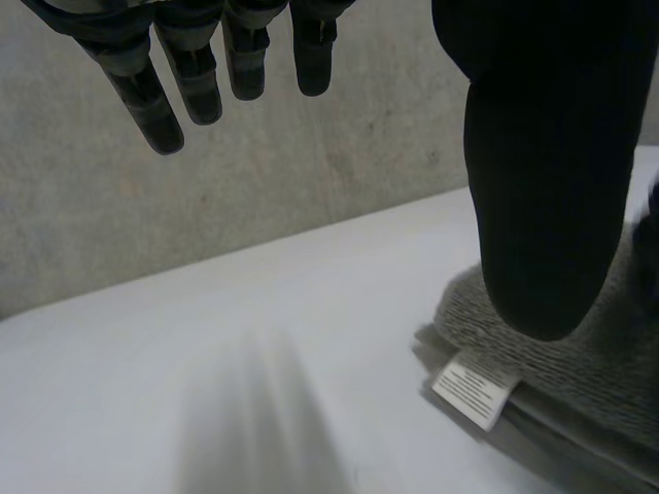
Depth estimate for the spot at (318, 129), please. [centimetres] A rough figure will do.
68 centimetres
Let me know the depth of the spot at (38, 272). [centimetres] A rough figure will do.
62 centimetres
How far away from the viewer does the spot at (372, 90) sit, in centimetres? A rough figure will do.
69 centimetres
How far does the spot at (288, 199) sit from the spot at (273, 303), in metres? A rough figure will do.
0.27 metres
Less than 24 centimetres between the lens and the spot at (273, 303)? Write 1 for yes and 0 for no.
0
